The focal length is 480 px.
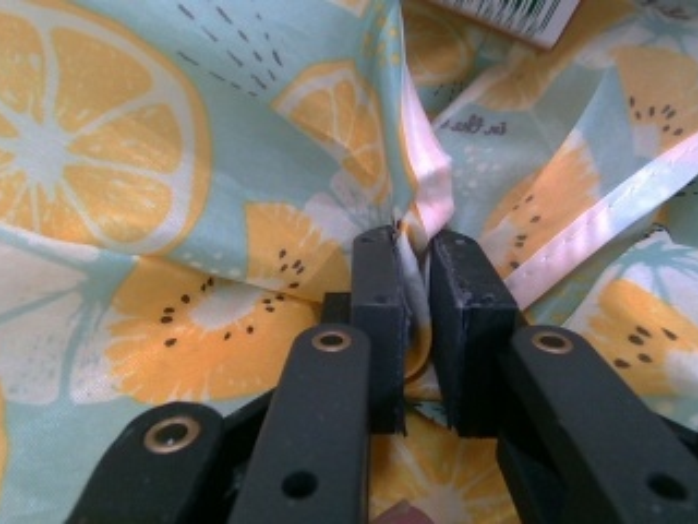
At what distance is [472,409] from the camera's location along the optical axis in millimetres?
79

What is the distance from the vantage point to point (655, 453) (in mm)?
51

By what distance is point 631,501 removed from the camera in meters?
0.05

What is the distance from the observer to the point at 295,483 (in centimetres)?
5.3

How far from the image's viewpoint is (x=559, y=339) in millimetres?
73
